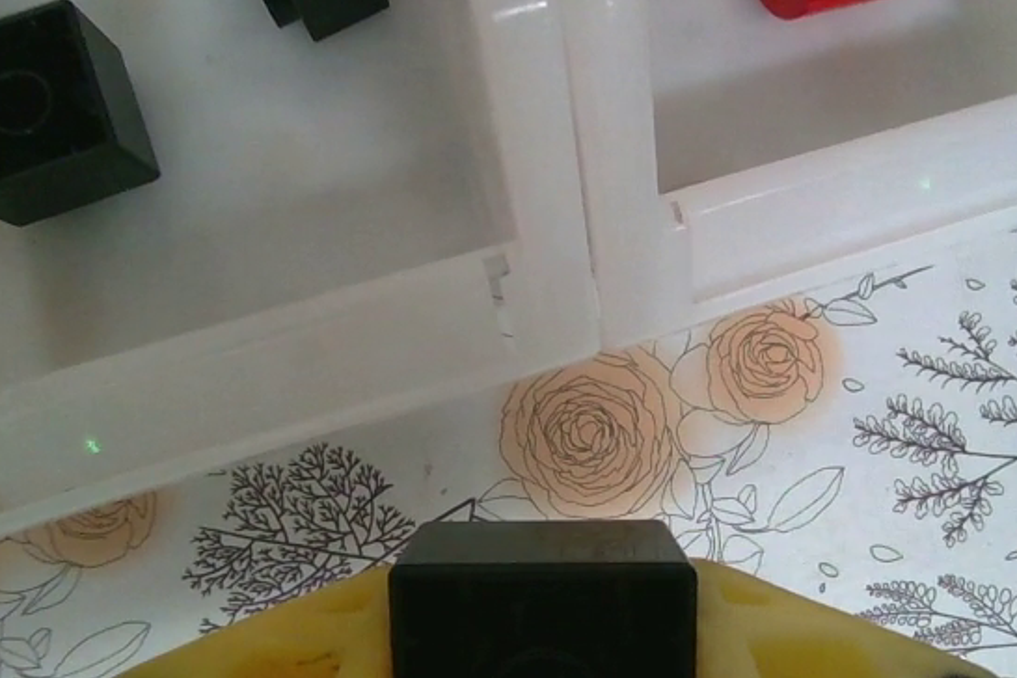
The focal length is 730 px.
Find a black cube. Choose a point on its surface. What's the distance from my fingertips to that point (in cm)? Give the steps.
Where the fingertips would meet: pixel (547, 601), depth ≈ 9.4 cm
Black cube: pixel (544, 643), depth ≈ 7.3 cm
Forward = object depth − fingertip depth = 7.3 − 9.4 = -2.1 cm
Right of the fingertips ≈ -0.1 cm
Down from the fingertips ≈ -0.3 cm
Total distance = √(forward² + right² + down²) = √((-2.1)² + (-0.1)² + (-0.3)²) = 2.1 cm
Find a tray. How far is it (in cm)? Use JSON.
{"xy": [269, 369], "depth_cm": 11.6}
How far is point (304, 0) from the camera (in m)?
0.147
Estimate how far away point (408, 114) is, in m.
0.162
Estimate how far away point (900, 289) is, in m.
0.164
